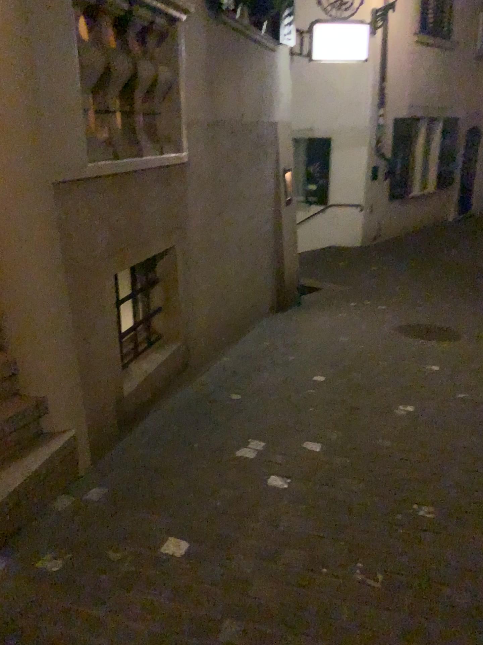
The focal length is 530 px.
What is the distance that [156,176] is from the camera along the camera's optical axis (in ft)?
10.6

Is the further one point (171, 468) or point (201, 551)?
point (171, 468)

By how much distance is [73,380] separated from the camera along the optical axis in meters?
2.45

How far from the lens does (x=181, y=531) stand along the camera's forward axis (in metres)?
2.19

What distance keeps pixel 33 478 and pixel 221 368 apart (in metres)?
2.22

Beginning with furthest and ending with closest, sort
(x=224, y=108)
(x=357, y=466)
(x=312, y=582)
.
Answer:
(x=224, y=108) → (x=357, y=466) → (x=312, y=582)

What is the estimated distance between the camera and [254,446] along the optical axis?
3.01m

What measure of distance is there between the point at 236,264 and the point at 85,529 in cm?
316

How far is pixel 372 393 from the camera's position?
3.94 meters

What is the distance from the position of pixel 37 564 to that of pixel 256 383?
2.26 meters

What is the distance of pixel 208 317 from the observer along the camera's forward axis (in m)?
4.42

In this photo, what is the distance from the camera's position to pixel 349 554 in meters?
2.13

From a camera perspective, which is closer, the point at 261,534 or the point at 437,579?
the point at 437,579

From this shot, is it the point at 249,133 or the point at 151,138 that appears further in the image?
the point at 249,133

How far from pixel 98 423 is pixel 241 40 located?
343cm

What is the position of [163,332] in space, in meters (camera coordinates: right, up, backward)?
(-0.54, -0.12, -3.72)

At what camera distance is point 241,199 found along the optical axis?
16.2 feet

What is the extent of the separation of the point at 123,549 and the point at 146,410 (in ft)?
4.39

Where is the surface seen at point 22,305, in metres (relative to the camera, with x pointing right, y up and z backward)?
(-0.92, 0.04, -2.24)

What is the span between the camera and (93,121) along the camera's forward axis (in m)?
2.61

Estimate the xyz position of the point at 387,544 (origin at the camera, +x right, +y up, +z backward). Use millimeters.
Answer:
(609, -947, -2205)

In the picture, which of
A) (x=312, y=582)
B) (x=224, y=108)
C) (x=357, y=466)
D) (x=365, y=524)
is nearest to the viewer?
(x=312, y=582)

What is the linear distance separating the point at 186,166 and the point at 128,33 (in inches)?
38.1
